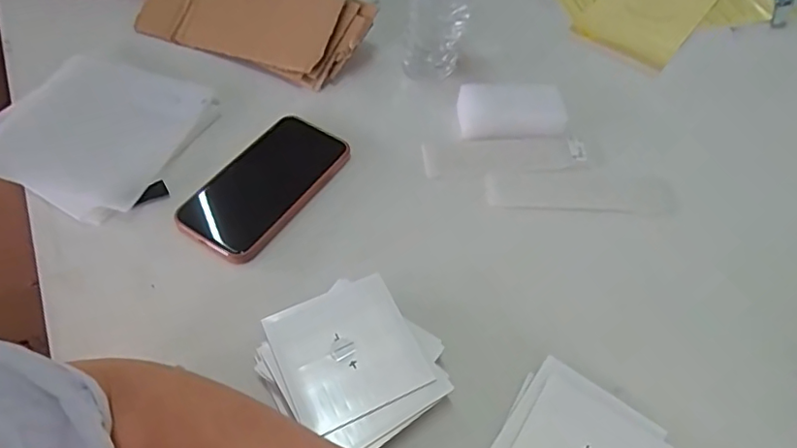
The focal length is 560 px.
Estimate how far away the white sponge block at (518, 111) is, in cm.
53.6
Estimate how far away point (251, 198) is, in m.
0.479
